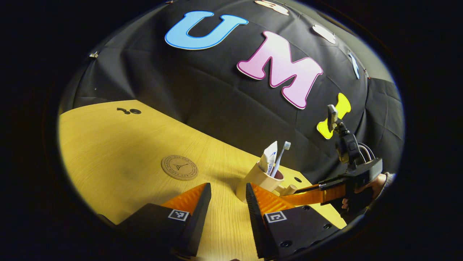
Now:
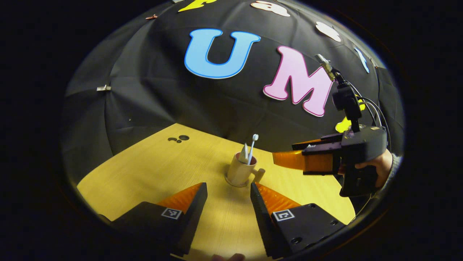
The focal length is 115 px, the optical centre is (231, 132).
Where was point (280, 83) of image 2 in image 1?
[258, 61]
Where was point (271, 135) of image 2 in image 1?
[239, 124]
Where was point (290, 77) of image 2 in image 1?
[270, 57]
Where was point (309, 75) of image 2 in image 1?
[292, 61]
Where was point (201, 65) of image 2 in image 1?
[179, 37]
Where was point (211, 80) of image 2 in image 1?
[183, 51]
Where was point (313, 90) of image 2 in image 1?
[296, 77]
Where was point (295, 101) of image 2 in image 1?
[273, 84]
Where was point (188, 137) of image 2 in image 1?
[140, 112]
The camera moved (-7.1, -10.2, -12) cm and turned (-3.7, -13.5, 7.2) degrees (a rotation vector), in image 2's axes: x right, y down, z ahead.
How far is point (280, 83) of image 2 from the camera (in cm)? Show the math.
Match in image 1: (258, 61)
Lens distortion: too large to triangulate
Depth by eye ~ 43.4 cm
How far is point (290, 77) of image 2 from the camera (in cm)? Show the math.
Match in image 1: (270, 57)
Lens distortion: too large to triangulate
Depth by eye ~ 41.1 cm
